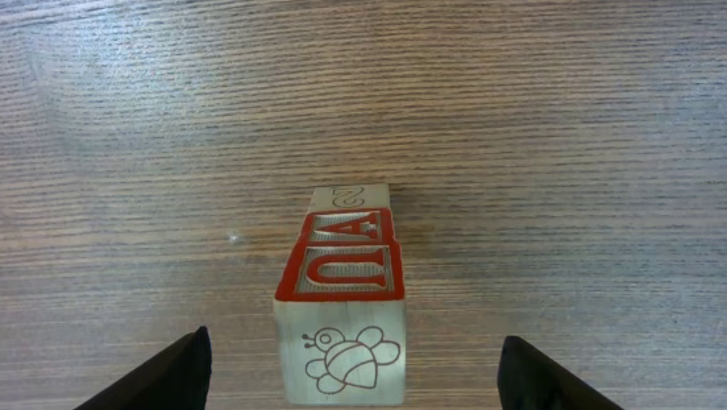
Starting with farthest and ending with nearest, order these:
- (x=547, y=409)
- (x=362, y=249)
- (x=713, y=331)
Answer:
(x=713, y=331)
(x=362, y=249)
(x=547, y=409)

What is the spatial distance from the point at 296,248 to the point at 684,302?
18.8cm

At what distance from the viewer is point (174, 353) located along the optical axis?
8.0 cm

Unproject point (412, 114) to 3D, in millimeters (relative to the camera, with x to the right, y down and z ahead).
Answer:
(19, -36, 169)

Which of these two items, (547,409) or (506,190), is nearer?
(547,409)

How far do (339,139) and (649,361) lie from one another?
0.187 meters

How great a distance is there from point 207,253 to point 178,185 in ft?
0.111

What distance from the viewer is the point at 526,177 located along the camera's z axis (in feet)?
0.584

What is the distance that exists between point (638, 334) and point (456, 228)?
106 millimetres

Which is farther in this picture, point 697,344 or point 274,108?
point 697,344

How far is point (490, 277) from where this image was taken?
0.641 ft

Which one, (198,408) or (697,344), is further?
(697,344)

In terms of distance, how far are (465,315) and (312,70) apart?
0.427 ft

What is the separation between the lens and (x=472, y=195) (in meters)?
0.181

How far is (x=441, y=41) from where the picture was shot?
159 millimetres

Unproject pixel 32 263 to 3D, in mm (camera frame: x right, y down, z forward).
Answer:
(-155, 27, 196)

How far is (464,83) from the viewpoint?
165mm

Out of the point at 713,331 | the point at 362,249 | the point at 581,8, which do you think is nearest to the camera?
the point at 362,249

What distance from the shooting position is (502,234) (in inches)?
7.37

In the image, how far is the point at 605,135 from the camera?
17.1cm

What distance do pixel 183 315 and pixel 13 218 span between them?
0.087 metres

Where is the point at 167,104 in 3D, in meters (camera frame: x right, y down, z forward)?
(-0.079, -0.040, 0.169)

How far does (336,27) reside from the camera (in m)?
0.158
